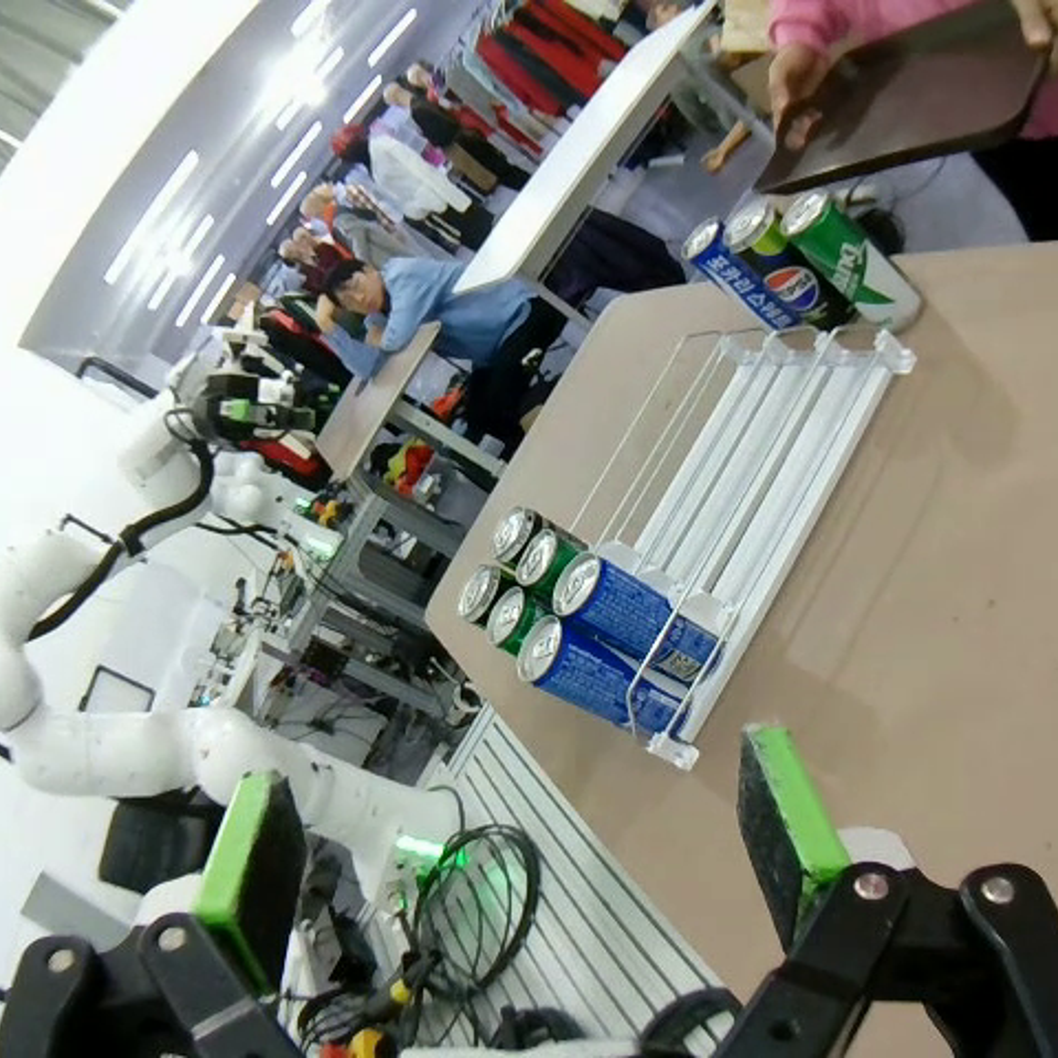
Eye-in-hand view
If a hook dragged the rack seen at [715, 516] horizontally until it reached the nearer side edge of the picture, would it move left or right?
right
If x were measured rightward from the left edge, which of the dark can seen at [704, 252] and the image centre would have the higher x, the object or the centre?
the object
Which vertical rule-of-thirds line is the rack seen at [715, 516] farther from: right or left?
left
